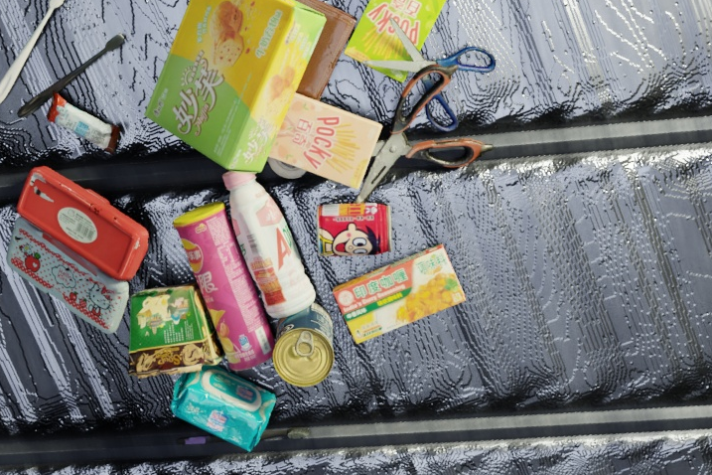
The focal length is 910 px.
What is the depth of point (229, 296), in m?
1.15
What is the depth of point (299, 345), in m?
1.13
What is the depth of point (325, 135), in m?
1.11
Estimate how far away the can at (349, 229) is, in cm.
115.9
